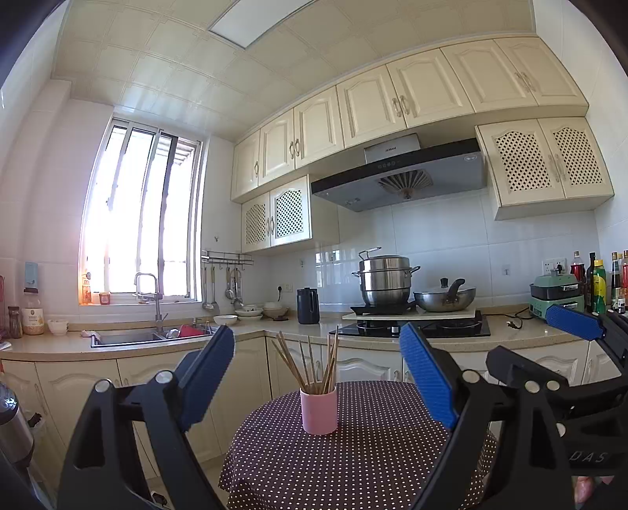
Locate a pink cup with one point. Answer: 318,409
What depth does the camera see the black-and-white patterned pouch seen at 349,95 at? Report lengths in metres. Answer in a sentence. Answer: I'd need a view that shows the black-and-white patterned pouch, and this one doesn't.
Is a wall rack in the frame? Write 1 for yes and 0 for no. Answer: 1
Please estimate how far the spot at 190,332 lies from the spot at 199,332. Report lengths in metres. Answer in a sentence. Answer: The distance separating the spot at 190,332 and the spot at 199,332 is roughly 0.07 m.
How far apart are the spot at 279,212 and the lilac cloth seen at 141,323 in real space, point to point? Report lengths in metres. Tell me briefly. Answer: I can't see the lilac cloth here.
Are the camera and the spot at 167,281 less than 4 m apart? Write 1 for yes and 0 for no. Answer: 1
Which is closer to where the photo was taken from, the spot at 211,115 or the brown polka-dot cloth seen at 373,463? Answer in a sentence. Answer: Between the spot at 211,115 and the brown polka-dot cloth seen at 373,463, the one closer to the camera is the brown polka-dot cloth seen at 373,463.
